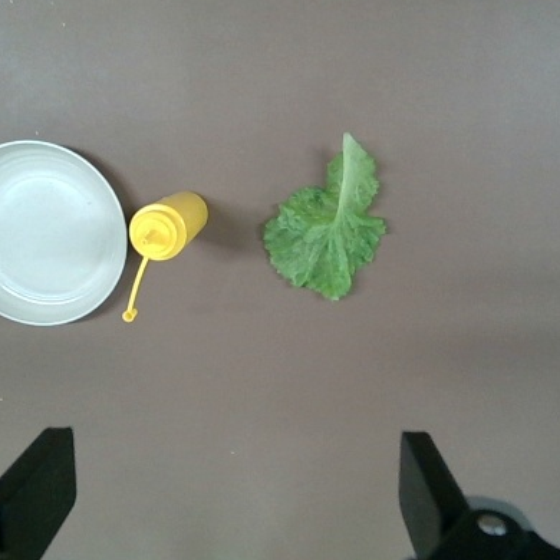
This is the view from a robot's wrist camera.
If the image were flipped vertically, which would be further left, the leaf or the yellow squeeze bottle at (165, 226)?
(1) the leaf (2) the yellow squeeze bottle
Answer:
(2) the yellow squeeze bottle
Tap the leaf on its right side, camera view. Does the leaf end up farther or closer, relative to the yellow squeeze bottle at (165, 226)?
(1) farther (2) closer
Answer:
(2) closer
